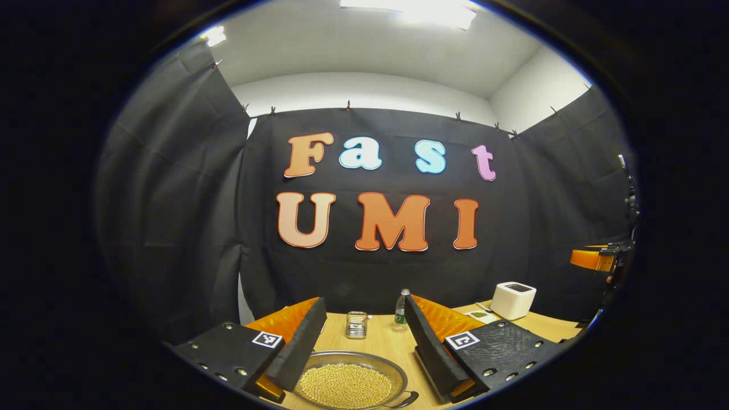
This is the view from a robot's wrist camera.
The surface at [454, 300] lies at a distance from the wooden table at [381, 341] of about 581 mm.
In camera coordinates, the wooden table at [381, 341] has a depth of 492 mm.
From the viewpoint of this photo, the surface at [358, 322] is 550 mm away.
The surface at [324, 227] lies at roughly 893 mm from the camera.
